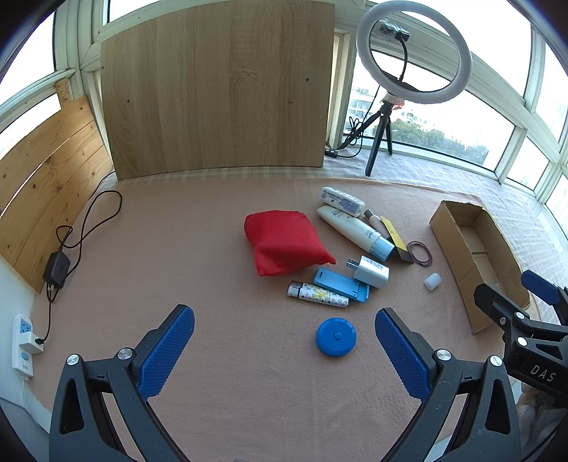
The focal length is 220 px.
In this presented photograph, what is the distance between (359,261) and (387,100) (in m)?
0.42

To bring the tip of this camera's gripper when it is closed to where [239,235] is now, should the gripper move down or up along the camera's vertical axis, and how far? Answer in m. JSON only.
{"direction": "up", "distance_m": 0.044}

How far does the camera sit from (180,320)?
90 millimetres

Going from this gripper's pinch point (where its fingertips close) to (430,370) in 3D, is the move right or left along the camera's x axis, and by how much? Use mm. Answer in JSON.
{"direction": "right", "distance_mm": 53}

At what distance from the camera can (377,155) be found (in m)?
0.60

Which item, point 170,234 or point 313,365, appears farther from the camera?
point 170,234

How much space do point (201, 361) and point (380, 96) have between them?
0.70m

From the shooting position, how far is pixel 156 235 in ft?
1.21

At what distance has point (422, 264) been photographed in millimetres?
338

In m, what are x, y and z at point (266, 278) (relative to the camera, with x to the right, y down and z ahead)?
(-0.027, 0.054, 0.321)

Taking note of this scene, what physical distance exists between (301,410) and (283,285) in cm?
17.7

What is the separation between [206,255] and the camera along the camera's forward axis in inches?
13.54

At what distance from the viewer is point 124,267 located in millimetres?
320

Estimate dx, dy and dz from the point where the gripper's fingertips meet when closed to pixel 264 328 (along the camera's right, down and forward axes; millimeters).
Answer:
(-26, 80, 141)

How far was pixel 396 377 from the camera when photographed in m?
0.22

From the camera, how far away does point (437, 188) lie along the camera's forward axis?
506mm

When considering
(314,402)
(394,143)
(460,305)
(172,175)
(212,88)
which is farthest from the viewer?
(394,143)

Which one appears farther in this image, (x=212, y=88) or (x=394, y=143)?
(x=394, y=143)

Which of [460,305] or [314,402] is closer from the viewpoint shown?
[314,402]

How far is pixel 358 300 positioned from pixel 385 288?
54 mm

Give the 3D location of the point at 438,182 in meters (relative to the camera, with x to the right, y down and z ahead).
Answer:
(0.479, -0.182, 0.540)

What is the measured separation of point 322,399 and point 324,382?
0.02 metres

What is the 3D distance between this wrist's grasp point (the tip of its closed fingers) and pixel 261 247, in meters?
0.16

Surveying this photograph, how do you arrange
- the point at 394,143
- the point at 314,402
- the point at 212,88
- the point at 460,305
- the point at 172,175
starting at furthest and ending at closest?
the point at 394,143, the point at 172,175, the point at 212,88, the point at 460,305, the point at 314,402

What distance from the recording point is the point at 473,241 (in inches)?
14.95

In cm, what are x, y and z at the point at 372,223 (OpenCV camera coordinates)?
(16.2, -3.3, 38.4)

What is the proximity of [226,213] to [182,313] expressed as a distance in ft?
1.09
